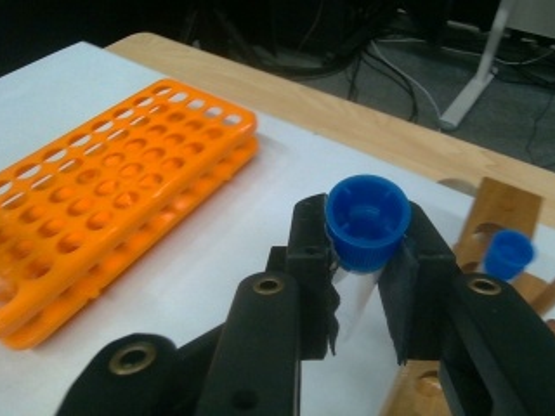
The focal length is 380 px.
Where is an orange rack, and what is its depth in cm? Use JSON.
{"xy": [68, 214], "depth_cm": 26.0}
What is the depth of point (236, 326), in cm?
6.0
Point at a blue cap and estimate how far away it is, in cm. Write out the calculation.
Position in the image: (366, 207)
Edge pixels: (368, 175), (368, 271)
Apparent size = 271 - 175 = 96 px
True size ~ 2.2 cm
Distance = focal length * true size / apparent size = 380 * 2.2 / 96 = 8.7 cm
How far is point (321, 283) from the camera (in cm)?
7.6
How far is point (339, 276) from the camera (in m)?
0.09
